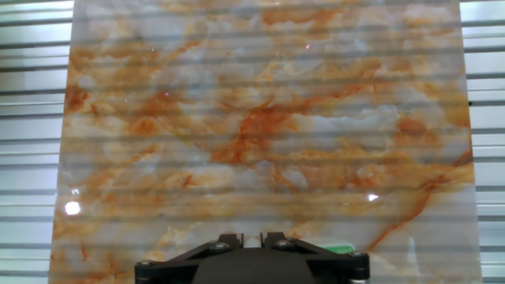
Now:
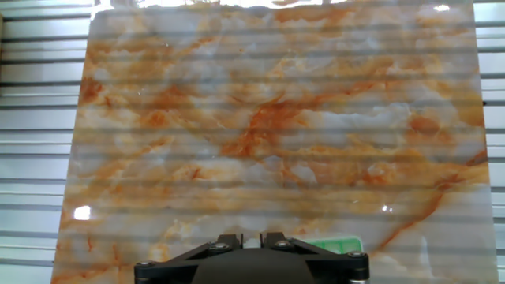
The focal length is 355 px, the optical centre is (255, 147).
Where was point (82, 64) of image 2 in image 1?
[65, 71]
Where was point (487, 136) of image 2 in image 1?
[472, 136]
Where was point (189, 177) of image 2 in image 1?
[181, 185]
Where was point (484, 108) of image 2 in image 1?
[469, 109]
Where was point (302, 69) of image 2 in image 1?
[291, 72]
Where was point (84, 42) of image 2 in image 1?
[67, 48]
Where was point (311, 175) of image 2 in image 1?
[302, 179]
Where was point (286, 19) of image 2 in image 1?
[273, 21]
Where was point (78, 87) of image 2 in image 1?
[63, 95]
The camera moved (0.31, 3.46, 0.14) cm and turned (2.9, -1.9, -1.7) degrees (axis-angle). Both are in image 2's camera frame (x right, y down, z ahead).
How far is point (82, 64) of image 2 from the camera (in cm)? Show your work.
Same point in image 1: (65, 71)
Lens distortion: small
Corrected for the turn = (65, 71) rotated by (-2.9, 1.9, 1.7) degrees = (84, 85)
Parallax in y = 85 - 64 = 21 px
Pixels from centre = 85 - 147 = -62 px
Depth = (focal length · move down - pixels from centre · move ahead) / parallax = (355 · 3.46 - (-62) · 0.14) / 21 = (1228.3 - (-8.68)) / 21 = 1236.98 / 21 = 58.9 cm
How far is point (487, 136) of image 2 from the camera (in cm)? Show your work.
Same point in image 1: (472, 136)
Lens distortion: small
Corrected for the turn = (472, 136) rotated by (-2.9, 1.9, 1.7) degrees = (489, 161)
Parallax in y = 161 - 136 = 25 px
Pixels from centre = 161 - 147 = 14 px
Depth = (focal length · move down - pixels from centre · move ahead) / parallax = (355 · 3.46 - 14 · 0.14) / 25 = (1228.3 - 1.96) / 25 = 1226.34 / 25 = 49.1 cm
